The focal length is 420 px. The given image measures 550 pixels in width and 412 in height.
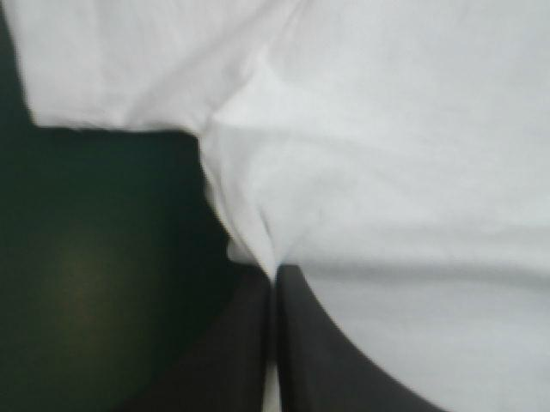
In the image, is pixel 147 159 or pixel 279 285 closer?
pixel 279 285

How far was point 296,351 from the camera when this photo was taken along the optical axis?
7.6 cm

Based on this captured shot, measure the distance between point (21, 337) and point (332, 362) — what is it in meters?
0.14

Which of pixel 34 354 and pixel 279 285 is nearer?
pixel 279 285

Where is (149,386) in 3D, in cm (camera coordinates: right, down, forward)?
(-1.8, 3.1, 6.5)

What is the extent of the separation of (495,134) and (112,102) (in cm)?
13.9

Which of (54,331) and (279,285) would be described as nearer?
(279,285)

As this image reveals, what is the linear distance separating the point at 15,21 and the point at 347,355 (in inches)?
6.08

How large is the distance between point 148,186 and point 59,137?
0.04 m

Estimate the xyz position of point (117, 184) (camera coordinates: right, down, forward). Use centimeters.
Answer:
(-5.7, 0.0, 15.8)

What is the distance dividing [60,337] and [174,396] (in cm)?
12.2

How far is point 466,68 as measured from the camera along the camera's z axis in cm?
15.7

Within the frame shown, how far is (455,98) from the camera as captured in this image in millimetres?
157

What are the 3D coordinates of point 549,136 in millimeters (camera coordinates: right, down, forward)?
(102, -18, 157)

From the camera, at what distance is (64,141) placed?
15.7 cm

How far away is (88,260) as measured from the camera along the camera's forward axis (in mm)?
159

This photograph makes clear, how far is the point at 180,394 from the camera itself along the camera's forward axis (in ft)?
0.20

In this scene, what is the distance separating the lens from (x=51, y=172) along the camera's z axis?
0.16m

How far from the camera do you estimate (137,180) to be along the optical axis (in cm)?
15.8

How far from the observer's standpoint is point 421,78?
156 millimetres
